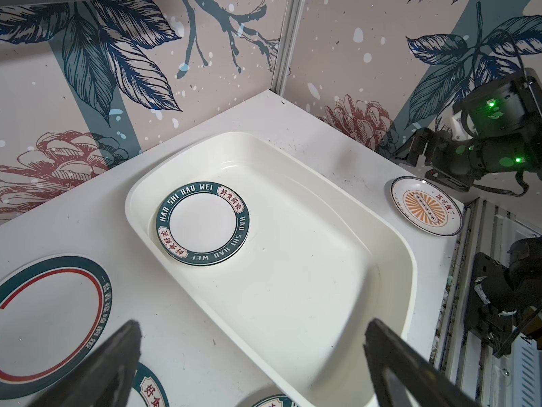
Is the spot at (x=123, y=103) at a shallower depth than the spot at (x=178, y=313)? No.
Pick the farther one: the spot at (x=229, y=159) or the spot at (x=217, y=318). I'd go with the spot at (x=229, y=159).
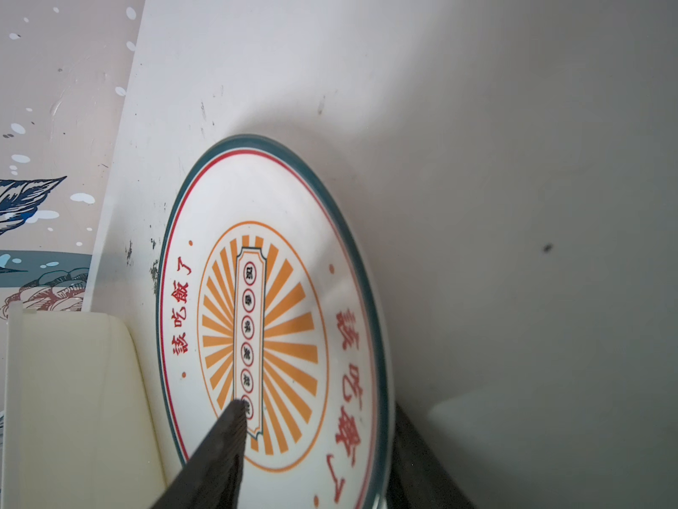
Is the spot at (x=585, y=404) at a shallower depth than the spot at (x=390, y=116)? Yes.
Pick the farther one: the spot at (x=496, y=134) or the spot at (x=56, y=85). I'd go with the spot at (x=56, y=85).
